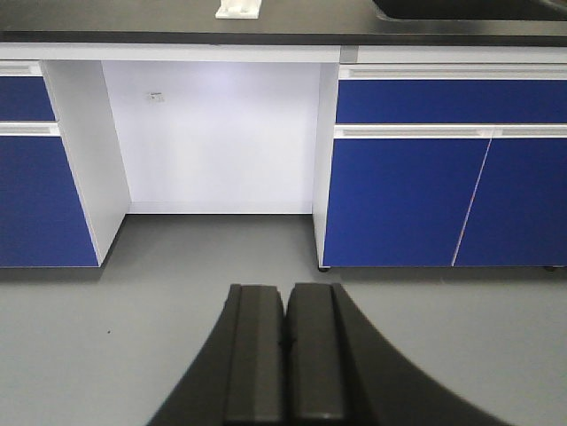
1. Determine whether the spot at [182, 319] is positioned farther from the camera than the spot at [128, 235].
No.
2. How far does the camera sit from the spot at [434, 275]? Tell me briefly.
Roughly 1.37 meters.
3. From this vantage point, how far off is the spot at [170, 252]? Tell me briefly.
Close to 1.46 meters.
